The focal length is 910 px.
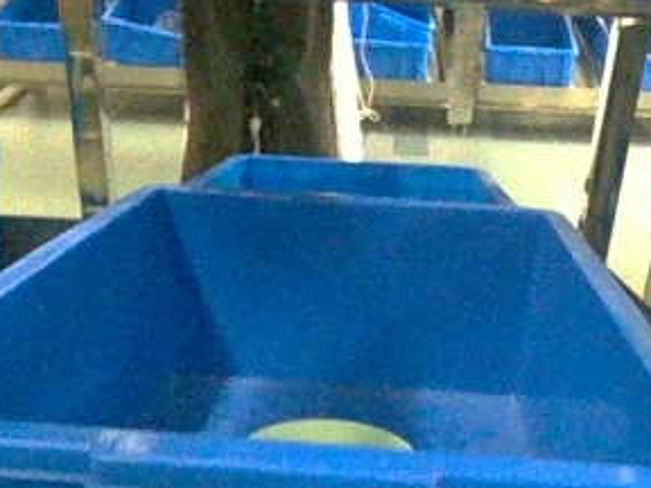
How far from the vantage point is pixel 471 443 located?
719 mm

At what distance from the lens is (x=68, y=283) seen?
573mm

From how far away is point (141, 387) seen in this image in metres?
0.726

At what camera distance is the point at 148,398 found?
0.739 m

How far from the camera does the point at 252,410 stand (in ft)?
2.530

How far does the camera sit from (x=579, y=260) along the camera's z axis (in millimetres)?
622

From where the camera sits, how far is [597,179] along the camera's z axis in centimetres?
122.2

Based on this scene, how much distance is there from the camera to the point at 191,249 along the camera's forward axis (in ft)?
2.592

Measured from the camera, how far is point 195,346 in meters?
0.826
